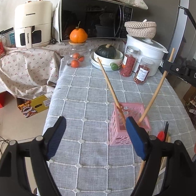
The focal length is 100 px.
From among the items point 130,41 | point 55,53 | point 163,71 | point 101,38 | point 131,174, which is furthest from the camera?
point 163,71

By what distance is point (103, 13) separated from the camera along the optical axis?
1.317 ft

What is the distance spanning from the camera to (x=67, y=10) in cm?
31.8

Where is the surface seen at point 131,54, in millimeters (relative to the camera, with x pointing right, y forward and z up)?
(145, 381, 184)

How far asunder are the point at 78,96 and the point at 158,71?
0.540 meters

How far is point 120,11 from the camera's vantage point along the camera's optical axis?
1.348ft

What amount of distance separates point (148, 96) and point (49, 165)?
1.415 ft

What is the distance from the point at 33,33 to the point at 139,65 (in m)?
0.553

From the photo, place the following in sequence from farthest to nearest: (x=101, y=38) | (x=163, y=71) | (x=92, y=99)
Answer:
(x=163, y=71) > (x=101, y=38) > (x=92, y=99)

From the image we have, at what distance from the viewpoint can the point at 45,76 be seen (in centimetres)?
53.0

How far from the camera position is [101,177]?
0.599 ft

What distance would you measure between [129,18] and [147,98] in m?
0.521

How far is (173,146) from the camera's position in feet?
0.205

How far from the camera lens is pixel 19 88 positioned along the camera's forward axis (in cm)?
45.6

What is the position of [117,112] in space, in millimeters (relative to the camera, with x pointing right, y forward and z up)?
(41, 205, -30)

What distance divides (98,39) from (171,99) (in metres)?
0.531

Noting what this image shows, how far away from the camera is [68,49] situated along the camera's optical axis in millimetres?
421

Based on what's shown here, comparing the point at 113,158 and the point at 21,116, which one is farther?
the point at 21,116

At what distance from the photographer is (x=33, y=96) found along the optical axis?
540 mm

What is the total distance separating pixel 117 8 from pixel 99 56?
342 mm

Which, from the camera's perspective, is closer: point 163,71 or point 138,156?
point 138,156

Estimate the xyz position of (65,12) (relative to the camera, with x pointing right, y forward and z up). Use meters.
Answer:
(-0.150, 0.323, 0.400)

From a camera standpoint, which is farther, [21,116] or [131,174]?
[21,116]
